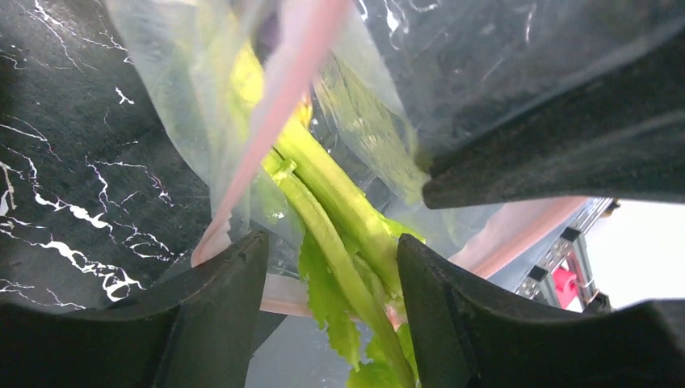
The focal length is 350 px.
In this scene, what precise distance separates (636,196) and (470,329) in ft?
0.128

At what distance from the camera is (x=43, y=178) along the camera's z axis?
264 millimetres

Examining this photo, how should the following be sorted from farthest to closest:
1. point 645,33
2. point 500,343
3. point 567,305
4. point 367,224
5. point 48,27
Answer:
point 567,305
point 48,27
point 367,224
point 500,343
point 645,33

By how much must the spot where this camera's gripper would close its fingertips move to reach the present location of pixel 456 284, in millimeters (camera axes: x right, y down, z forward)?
(33, 4, -62)

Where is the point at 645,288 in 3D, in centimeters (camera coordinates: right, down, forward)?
(163.9, 48.4, 182.4)

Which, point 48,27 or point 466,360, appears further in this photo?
point 48,27

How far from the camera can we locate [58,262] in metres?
0.287

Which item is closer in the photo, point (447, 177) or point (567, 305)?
point (447, 177)

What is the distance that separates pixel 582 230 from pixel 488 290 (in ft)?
2.632

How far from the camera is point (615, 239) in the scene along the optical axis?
80.17 inches

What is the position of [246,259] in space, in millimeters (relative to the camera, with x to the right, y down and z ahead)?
(-30, 21, 117)

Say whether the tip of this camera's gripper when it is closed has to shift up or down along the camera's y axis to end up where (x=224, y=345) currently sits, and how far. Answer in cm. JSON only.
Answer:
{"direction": "down", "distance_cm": 2.3}

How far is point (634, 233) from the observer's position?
199.5 cm

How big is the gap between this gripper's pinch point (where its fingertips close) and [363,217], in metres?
0.021

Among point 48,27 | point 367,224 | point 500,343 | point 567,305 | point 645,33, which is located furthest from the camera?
point 567,305

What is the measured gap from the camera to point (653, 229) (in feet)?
6.382

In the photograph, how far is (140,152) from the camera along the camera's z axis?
291 mm

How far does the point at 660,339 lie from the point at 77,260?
363mm

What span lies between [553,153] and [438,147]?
1.9 cm

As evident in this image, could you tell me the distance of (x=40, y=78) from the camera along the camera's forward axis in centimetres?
24.5

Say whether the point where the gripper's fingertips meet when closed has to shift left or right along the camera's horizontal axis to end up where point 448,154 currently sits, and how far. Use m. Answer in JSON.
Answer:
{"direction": "right", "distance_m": 0.022}

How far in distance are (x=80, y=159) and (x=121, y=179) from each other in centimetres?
3.2

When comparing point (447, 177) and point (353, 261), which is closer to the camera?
point (447, 177)

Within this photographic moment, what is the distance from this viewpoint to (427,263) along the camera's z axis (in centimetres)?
10.5

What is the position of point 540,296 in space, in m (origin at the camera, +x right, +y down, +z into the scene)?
(0.426, 0.205, 0.720)

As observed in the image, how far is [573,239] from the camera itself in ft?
2.282

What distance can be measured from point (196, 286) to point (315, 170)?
0.209 ft
